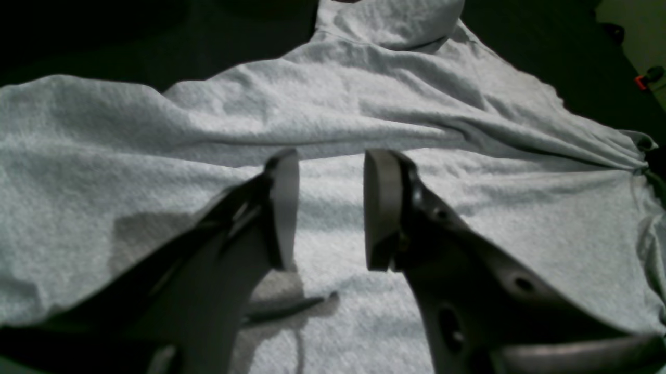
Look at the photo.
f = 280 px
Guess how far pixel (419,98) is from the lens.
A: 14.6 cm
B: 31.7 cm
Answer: B
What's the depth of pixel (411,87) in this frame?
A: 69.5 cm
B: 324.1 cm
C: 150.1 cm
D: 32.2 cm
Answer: D
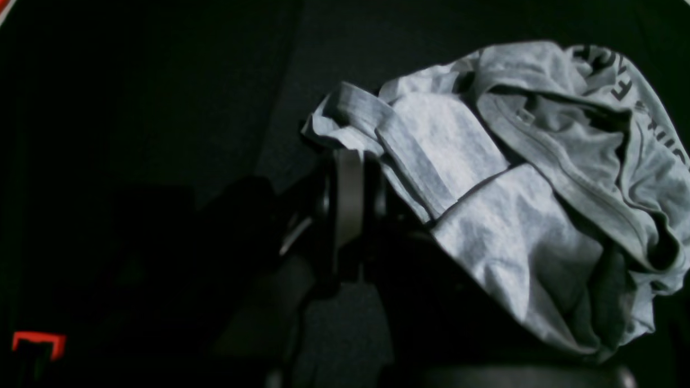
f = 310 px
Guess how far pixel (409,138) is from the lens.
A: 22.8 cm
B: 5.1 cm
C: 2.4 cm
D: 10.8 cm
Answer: A
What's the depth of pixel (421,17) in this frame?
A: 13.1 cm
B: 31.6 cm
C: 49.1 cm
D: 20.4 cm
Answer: B
